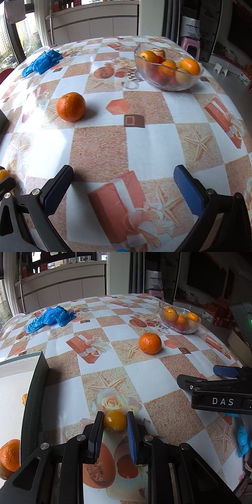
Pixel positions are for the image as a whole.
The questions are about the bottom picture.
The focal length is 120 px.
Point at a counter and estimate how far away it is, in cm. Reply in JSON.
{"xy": [153, 375], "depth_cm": 16.5}
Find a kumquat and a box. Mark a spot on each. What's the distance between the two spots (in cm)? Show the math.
Kumquat: at (115, 423), depth: about 10.6 cm
Box: at (35, 391), depth: about 12.0 cm
Offset in the image plane: about 9.9 cm
Depth offset = 12.0 - 10.6 = 1.4 cm
Straight-line distance = sqrt(offset in the image plane^2 + depth offset^2) = sqrt(9.9^2 + 1.4^2) = 10.0 cm
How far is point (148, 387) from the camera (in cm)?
15.3
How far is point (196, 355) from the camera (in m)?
0.203
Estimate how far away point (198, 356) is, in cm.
20.0
